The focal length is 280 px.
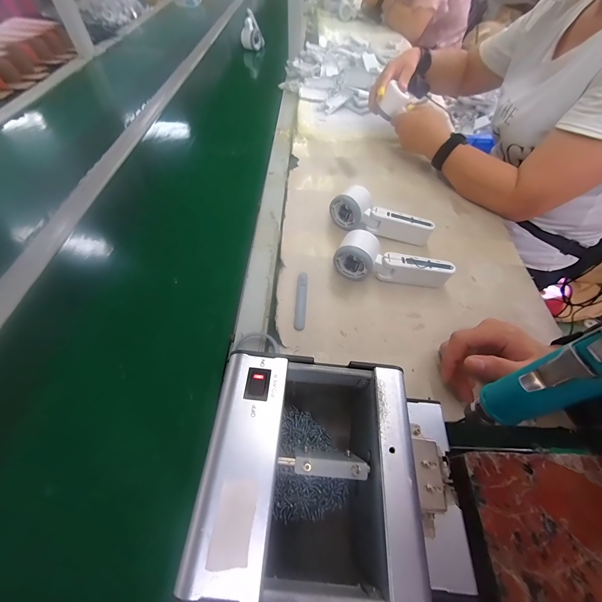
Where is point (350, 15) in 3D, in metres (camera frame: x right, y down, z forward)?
(0.216, -1.253, 1.248)

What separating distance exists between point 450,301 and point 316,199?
29.1cm

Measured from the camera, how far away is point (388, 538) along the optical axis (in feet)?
0.477

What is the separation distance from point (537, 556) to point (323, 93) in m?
0.934

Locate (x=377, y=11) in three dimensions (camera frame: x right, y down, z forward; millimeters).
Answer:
(326, -1235, 1215)

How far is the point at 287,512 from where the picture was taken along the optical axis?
225mm

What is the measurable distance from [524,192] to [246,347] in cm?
51.2

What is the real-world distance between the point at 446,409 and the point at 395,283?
180mm

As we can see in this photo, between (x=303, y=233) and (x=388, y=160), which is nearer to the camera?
(x=303, y=233)

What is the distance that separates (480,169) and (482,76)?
369mm

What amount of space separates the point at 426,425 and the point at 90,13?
1789 millimetres

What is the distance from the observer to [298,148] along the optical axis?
2.036ft

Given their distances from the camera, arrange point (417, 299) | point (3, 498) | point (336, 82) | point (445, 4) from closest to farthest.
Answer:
point (3, 498) < point (417, 299) < point (336, 82) < point (445, 4)

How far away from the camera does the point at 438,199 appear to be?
54.3 centimetres

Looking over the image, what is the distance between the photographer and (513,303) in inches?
16.30

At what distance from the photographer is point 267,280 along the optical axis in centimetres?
41.7

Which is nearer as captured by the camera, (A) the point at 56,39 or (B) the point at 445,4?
(A) the point at 56,39

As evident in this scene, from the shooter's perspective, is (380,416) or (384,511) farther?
(380,416)

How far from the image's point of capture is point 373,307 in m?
0.398

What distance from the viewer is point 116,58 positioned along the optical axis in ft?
3.454

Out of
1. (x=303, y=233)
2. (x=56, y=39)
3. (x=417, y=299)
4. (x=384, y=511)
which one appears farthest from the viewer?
(x=56, y=39)

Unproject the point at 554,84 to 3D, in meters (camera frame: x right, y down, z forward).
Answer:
(0.413, -0.353, 0.464)

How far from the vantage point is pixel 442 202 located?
53.8cm
